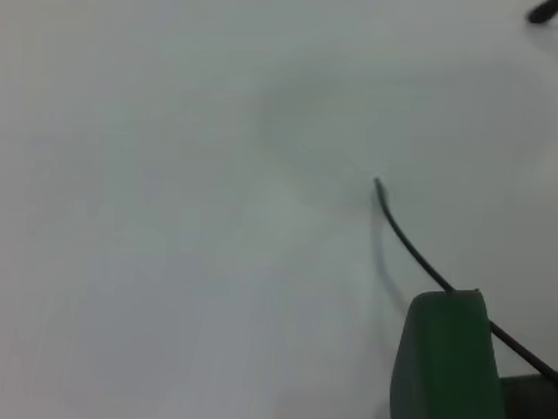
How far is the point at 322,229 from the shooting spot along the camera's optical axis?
0.323 metres

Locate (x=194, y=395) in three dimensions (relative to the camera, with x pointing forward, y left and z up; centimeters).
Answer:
(31.1, 2.9, -6.5)

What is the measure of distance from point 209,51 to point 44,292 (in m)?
0.117

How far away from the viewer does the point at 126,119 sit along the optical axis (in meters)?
0.360

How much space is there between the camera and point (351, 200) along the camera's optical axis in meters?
0.324

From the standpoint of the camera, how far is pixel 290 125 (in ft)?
1.118

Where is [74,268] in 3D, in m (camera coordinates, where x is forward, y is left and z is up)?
(0.342, 0.079, -0.023)

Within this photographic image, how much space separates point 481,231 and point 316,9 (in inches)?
4.52

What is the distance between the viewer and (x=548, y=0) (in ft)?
1.094

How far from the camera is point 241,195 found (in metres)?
0.334

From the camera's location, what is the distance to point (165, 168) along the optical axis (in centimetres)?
34.7

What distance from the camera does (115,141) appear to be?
0.358 meters

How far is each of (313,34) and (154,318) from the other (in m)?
0.129

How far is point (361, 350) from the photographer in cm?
30.3

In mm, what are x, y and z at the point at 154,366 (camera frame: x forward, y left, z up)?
(318, 45, -56)

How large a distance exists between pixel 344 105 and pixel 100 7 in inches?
4.73

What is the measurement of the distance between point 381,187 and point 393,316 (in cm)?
4.8

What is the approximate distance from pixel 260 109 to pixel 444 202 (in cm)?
8.2
